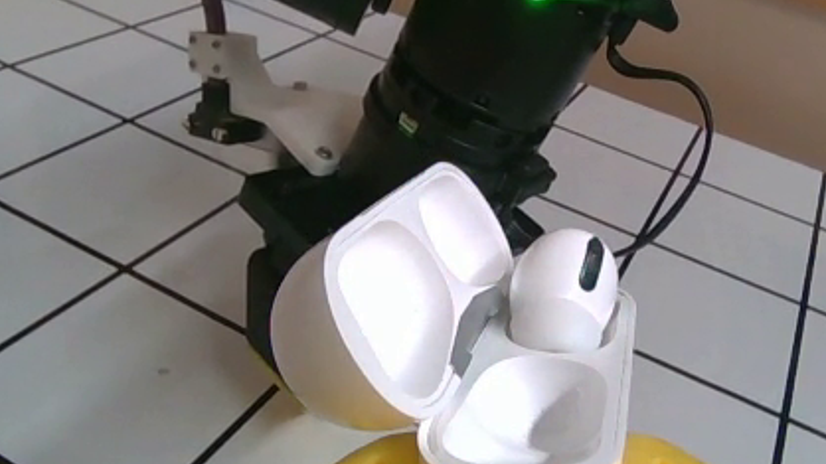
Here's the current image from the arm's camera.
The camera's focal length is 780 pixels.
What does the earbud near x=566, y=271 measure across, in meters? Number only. 0.015
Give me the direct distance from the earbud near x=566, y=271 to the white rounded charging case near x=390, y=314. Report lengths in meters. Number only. 0.030
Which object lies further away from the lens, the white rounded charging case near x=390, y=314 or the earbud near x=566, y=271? earbud
